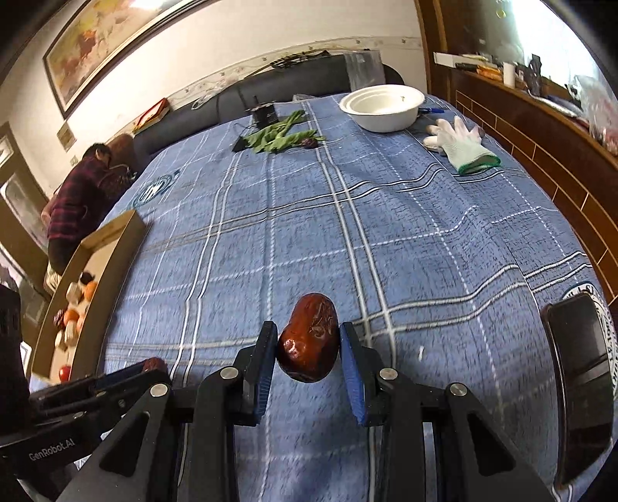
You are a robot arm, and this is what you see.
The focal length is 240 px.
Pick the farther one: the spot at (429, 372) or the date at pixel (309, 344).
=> The spot at (429, 372).
